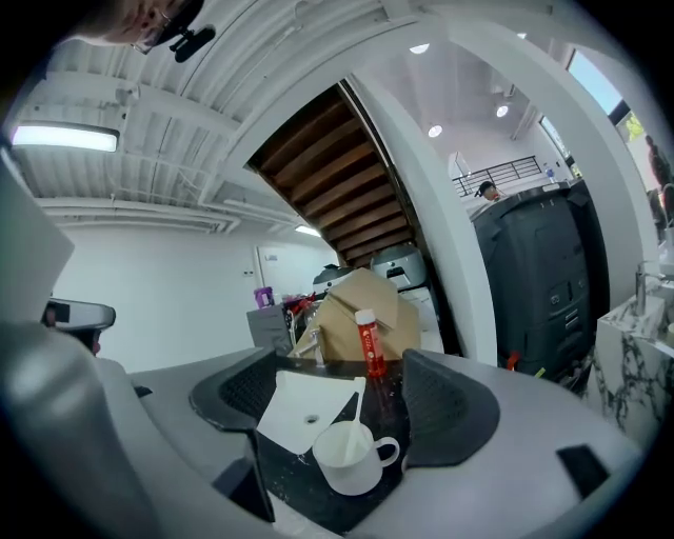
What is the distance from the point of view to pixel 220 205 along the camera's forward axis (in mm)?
1714

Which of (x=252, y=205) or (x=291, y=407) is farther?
(x=252, y=205)

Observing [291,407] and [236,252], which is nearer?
[291,407]

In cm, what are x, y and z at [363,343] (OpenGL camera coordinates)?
(8.0, -21.9, -44.9)

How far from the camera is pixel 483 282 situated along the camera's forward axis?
482 mm

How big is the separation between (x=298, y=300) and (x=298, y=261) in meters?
2.67

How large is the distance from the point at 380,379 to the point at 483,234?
80.0 cm

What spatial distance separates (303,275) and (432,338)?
3186 mm

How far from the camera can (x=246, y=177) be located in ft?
5.00

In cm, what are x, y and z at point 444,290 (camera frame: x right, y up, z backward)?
(112.3, -20.2, -146.9)

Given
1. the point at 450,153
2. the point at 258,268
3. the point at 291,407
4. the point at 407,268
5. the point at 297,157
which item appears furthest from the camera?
the point at 450,153

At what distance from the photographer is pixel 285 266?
3300mm

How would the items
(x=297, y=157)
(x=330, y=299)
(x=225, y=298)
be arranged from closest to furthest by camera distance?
(x=330, y=299) → (x=297, y=157) → (x=225, y=298)

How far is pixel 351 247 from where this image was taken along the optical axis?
264.2cm

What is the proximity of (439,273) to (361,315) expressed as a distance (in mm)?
1526

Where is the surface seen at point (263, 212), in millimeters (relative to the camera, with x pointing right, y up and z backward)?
(-1166, 933, -2312)

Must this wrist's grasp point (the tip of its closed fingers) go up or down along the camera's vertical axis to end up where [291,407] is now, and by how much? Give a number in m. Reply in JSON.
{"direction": "down", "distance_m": 0.342}

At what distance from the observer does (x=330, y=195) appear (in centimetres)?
186.0

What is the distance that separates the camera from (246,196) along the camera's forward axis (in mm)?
2003

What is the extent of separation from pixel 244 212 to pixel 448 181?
239.9cm

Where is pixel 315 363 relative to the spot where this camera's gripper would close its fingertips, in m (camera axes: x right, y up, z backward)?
(-0.089, -0.356, -0.531)

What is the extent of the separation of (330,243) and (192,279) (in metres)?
2.13

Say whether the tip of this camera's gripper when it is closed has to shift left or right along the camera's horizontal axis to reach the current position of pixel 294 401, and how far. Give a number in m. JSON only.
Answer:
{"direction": "left", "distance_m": 0.123}

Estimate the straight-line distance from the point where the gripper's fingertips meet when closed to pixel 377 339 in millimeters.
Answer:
392

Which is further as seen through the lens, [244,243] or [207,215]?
[244,243]

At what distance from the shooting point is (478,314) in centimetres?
49.4

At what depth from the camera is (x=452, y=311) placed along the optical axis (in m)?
1.19
